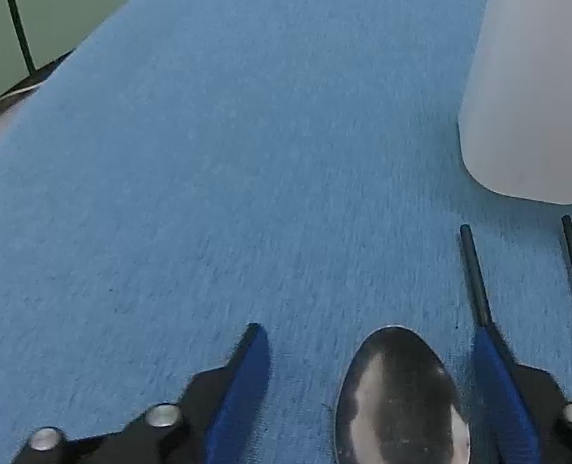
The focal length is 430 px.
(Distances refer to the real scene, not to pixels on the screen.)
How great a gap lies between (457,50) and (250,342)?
0.228 metres

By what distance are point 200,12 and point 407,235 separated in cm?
22.2

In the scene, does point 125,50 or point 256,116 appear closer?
point 256,116

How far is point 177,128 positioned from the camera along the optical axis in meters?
0.195

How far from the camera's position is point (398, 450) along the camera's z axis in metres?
0.100

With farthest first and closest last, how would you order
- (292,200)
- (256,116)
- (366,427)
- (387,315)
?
(256,116) > (292,200) > (387,315) > (366,427)

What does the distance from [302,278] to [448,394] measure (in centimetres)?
6.2

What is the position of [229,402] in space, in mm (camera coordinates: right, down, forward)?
(-13, 35, 85)

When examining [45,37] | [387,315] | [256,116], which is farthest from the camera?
[45,37]

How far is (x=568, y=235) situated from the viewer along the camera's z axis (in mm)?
149

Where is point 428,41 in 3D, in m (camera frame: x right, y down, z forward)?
(0.087, -0.124, 0.247)

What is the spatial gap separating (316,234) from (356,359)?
2.10 inches

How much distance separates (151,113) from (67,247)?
0.266 ft

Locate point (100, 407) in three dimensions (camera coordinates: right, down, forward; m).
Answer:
(-0.061, 0.054, 0.120)

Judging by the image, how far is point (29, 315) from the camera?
0.139m

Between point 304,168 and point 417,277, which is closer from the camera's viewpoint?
point 417,277

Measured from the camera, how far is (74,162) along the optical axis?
184 millimetres

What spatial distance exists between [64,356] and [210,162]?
9.8 cm

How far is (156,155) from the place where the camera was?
0.184 metres

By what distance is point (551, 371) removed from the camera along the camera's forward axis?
0.119 metres

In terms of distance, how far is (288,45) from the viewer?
0.785 feet

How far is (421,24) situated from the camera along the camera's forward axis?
0.862ft

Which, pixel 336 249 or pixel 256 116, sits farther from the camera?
pixel 256 116
